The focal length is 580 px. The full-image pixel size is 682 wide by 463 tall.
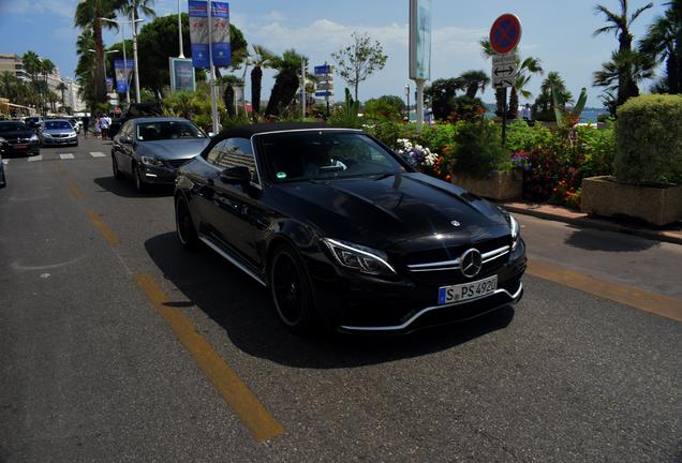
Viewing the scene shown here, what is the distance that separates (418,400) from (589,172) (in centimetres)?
729

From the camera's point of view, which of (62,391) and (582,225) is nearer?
(62,391)

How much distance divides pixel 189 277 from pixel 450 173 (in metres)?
6.40

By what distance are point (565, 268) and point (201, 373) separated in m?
4.09

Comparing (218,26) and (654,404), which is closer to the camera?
(654,404)

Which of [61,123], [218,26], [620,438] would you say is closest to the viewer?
[620,438]

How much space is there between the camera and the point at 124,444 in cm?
294

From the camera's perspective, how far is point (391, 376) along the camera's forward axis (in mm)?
3609

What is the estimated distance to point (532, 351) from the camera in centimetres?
398

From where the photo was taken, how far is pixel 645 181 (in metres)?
7.70

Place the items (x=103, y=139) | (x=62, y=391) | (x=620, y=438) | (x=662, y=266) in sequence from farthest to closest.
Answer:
(x=103, y=139) > (x=662, y=266) > (x=62, y=391) > (x=620, y=438)

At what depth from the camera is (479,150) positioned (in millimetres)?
10008

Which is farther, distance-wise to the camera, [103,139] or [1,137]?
[103,139]

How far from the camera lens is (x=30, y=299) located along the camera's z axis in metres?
5.28

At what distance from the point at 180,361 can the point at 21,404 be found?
949 mm

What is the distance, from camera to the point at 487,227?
4.06 m

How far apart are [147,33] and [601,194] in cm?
6683

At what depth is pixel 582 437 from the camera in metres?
2.93

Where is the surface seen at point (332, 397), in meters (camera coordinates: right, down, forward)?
(-0.05, 0.97, 3.38)

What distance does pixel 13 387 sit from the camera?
11.8 ft

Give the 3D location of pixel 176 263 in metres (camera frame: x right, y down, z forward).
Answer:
(-1.82, 0.35, 6.41)

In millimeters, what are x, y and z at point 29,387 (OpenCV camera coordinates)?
(-1922, 962, 3574)

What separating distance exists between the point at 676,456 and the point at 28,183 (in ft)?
50.1
